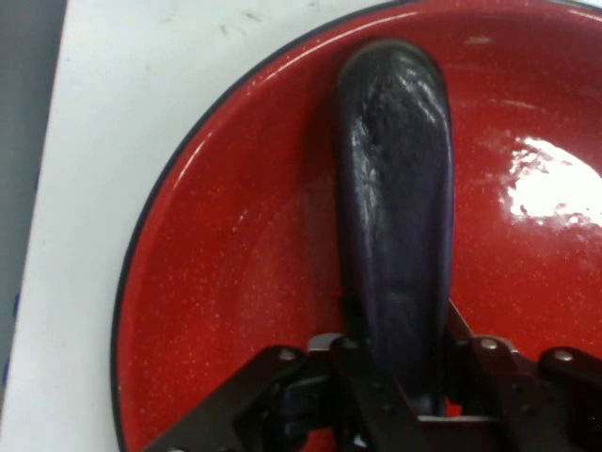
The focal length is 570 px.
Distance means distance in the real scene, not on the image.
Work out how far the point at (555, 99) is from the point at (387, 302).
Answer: 11.7 cm.
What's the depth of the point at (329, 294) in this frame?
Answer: 22.3 cm.
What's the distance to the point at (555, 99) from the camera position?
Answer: 22.0 cm.
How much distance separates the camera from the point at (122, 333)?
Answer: 20.8 cm.
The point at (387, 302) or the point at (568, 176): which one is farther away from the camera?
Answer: The point at (568, 176).
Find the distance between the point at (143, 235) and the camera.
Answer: 21.1 cm.
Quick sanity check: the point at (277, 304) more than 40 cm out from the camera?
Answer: No.
